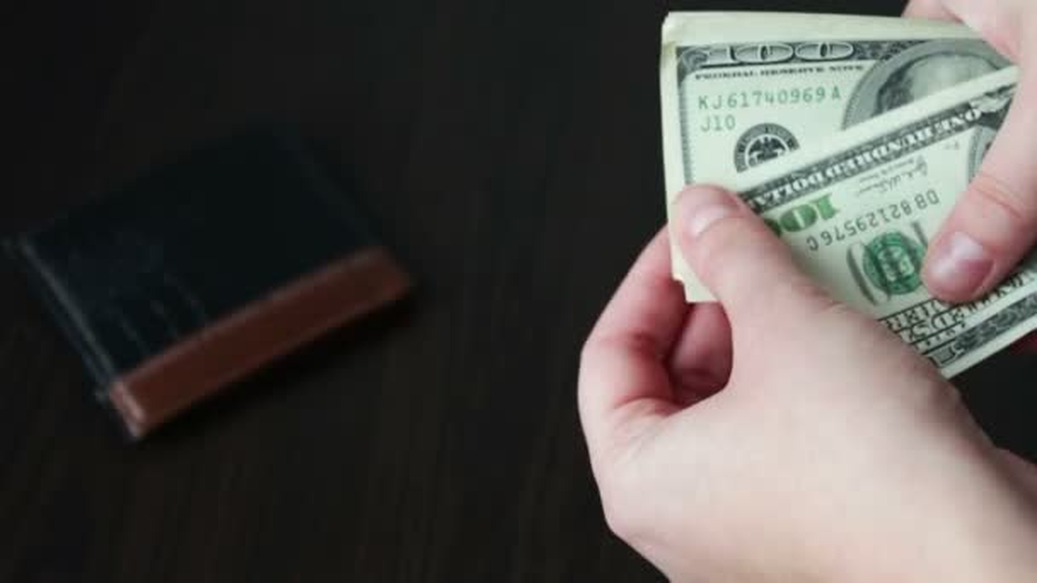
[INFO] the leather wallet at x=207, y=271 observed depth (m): 0.480
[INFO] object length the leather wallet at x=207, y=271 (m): 0.091
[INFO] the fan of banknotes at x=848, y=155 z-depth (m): 0.439
